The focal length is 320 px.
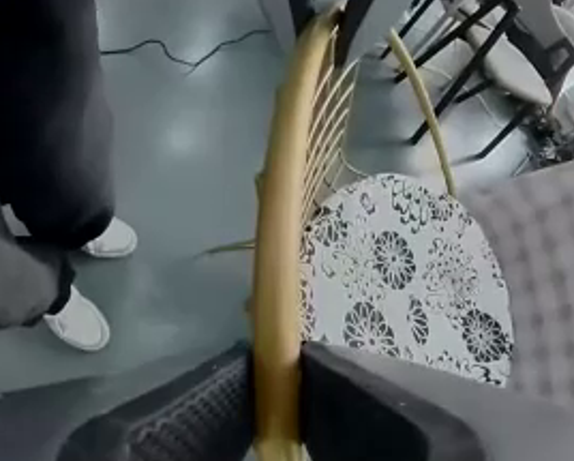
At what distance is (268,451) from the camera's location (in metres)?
0.107

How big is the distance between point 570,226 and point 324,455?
745 mm

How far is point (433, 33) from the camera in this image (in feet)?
3.788

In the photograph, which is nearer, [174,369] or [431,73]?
[174,369]

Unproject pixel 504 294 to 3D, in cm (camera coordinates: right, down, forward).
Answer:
(36.8, 11.8, 49.7)

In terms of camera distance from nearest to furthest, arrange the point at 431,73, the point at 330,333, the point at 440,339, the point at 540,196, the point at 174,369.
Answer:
the point at 174,369 < the point at 330,333 < the point at 440,339 < the point at 540,196 < the point at 431,73

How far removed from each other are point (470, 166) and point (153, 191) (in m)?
1.369

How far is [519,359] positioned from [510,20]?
3.191 ft

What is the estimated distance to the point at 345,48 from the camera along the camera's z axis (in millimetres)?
149

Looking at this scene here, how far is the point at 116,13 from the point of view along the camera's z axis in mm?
904

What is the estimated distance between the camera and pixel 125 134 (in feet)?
2.725

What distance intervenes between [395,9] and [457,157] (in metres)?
1.469

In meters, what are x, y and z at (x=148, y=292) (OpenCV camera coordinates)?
(-0.336, 0.158, 0.759)

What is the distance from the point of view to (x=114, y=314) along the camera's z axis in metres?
0.716

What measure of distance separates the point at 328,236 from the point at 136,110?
2.511 feet

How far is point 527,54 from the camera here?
1109 mm

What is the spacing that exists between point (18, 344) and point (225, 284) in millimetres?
530

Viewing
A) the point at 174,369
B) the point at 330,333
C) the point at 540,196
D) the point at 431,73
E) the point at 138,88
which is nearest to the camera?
the point at 174,369

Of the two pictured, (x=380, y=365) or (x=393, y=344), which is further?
(x=393, y=344)

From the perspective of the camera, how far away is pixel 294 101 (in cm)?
12.0

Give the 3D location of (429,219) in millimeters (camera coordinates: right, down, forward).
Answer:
(220, -13, 480)

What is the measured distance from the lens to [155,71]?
0.908 m
